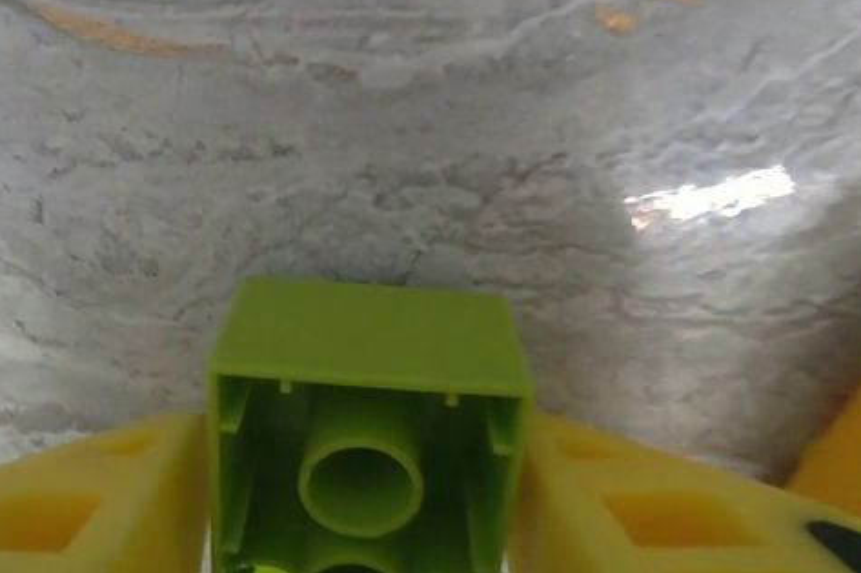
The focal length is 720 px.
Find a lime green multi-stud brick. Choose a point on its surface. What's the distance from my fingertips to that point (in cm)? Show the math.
Where the fingertips would meet: at (351, 451), depth ≈ 9.3 cm
Lime green multi-stud brick: at (372, 404), depth ≈ 7.8 cm
Ahead = object depth - fingertip depth = 7.8 - 9.3 = -1.5 cm
Right of the fingertips ≈ 0.2 cm
Down from the fingertips ≈ -1.1 cm
Straight-line distance = sqrt(ahead^2 + right^2 + down^2) = sqrt((-1.5)^2 + 0.2^2 + (-1.1)^2) = 1.9 cm
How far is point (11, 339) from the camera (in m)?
0.096
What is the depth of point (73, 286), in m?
0.093
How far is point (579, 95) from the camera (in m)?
0.081
